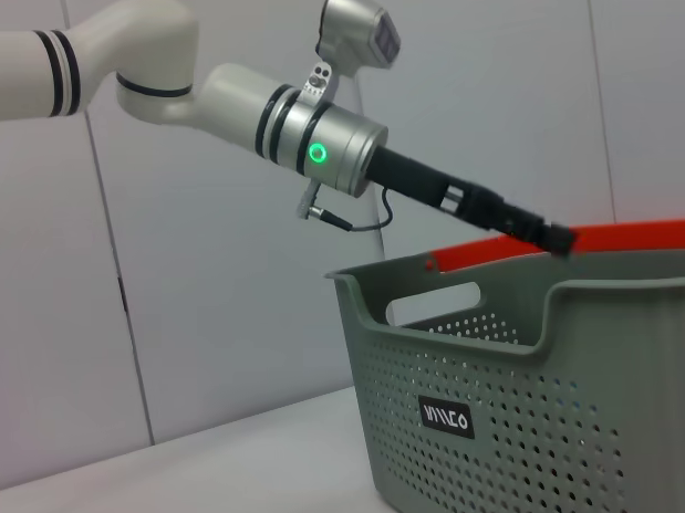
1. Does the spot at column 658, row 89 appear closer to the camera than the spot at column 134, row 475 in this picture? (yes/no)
Yes.
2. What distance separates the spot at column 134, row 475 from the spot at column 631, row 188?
~23.4 inches.
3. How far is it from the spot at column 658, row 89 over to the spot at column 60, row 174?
~26.1 inches.
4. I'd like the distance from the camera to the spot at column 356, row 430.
~30.1 inches.
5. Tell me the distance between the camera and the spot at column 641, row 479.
~12.3 inches.
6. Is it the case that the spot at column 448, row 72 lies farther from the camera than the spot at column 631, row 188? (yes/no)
Yes.
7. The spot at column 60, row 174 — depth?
~32.5 inches.
